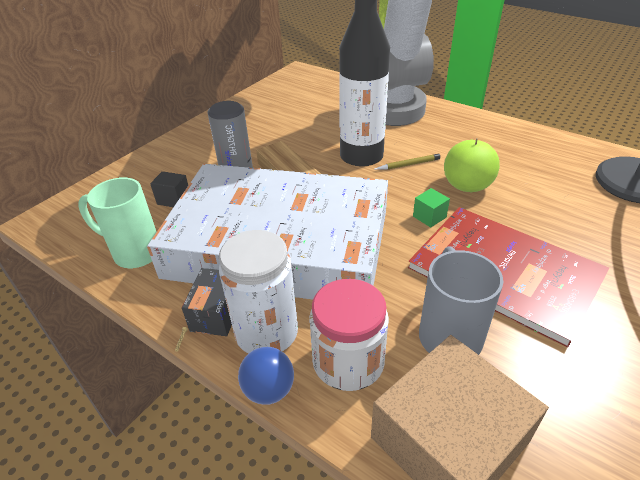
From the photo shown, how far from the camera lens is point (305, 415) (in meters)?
0.495

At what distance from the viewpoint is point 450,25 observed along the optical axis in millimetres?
3325

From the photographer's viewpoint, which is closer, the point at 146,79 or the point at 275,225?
the point at 275,225

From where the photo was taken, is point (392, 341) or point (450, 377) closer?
point (450, 377)

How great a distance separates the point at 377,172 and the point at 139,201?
0.383m

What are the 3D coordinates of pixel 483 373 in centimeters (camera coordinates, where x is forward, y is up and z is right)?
(44.7, -12.2, 15.0)

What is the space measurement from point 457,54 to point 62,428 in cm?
208.8

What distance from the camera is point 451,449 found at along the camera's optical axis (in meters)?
0.397

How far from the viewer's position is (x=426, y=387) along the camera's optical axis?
43.9cm

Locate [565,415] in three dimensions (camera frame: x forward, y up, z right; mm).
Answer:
(485, -174, 244)

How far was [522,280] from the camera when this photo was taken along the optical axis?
0.603 meters

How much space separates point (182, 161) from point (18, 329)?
3.341 feet

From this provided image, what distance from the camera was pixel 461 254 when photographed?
52.0 cm

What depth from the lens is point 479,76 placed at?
2.221 m

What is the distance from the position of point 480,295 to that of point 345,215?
0.197m

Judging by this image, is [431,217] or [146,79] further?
[146,79]

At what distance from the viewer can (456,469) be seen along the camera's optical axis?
15.14 inches
